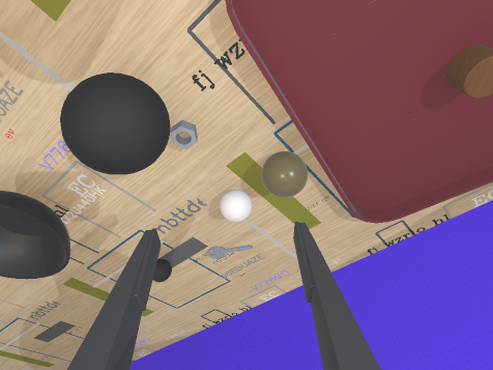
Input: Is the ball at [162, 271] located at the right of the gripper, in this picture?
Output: No.
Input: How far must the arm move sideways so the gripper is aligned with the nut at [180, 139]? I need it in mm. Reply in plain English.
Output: Seen from the wrist camera, the nut at [180, 139] is offset from the fingertips by 40 mm to the left.
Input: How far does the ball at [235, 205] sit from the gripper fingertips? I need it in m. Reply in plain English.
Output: Measured from the fingertips, the ball at [235, 205] is 0.113 m away.
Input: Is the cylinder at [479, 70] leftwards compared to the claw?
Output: No.
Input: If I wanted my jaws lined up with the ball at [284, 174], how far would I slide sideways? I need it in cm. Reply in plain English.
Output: The left/right displacement of the ball at [284, 174] relative to the tool tip is 4.3 cm to the right.
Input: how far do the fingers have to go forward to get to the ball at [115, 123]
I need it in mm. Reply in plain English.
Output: Depth-wise, along the approach, the ball at [115, 123] lies in front of the fingers by 51 mm.
